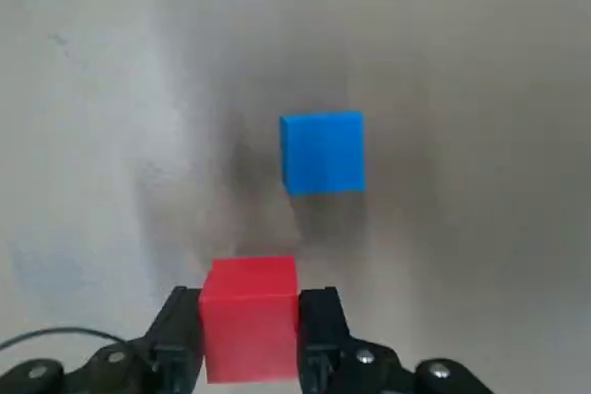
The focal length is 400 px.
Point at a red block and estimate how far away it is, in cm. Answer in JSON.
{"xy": [249, 297], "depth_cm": 12.7}
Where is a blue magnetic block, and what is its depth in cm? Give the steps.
Pixel: (322, 144)
Edge pixels: (282, 156), (363, 151)
Apparent span = √((363 − 282)² + (156 − 151)²) = 81 px
Physical span ≈ 3.7 cm
Depth = focal length × physical span ÷ apparent span = 400 × 3.7 ÷ 81 = 18.3 cm
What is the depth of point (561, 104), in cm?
21.8
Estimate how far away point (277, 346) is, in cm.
13.0
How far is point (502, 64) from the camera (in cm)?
21.2
